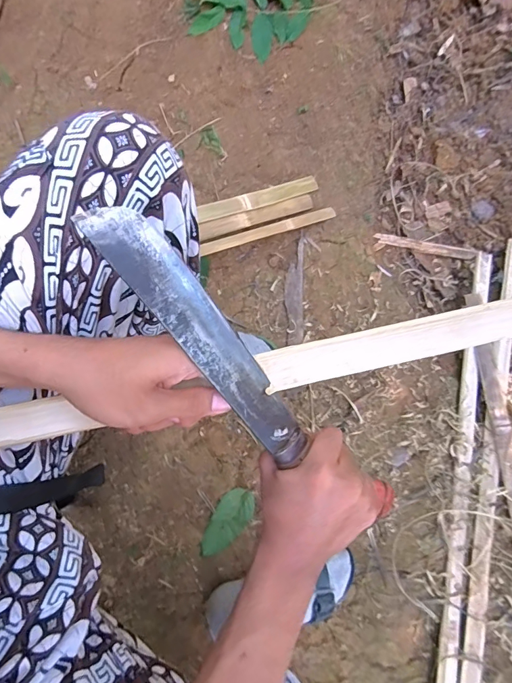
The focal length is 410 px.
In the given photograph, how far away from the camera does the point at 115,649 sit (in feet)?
1.203

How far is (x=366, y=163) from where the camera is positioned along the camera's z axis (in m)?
0.901

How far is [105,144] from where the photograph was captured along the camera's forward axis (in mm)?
285

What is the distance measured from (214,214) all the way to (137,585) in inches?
26.03

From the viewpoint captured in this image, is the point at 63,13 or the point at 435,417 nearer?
the point at 435,417

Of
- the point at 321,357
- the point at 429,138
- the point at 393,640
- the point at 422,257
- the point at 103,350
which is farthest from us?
the point at 429,138

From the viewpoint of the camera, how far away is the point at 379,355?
314 mm

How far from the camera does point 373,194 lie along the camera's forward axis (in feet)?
2.959

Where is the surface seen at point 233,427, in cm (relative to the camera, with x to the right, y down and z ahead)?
(-4.1, 15.7, 74.1)

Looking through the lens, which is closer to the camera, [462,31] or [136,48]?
[136,48]

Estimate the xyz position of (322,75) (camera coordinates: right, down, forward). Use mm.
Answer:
(147, -594, 911)

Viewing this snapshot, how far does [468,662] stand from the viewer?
26.59 inches

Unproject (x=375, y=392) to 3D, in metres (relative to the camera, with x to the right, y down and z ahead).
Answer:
(0.224, 0.096, 0.776)

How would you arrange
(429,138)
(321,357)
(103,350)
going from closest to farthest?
(103,350), (321,357), (429,138)

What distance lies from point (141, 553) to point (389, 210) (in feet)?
2.812

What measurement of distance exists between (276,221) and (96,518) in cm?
63.5

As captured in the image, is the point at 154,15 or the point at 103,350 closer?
the point at 103,350

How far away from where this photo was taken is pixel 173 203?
1.119 feet

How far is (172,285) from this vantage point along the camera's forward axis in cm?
26.8

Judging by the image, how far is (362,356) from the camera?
0.313 metres

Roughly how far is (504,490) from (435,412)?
172 mm

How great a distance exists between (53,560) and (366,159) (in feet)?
3.007

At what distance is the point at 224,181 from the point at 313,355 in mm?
640
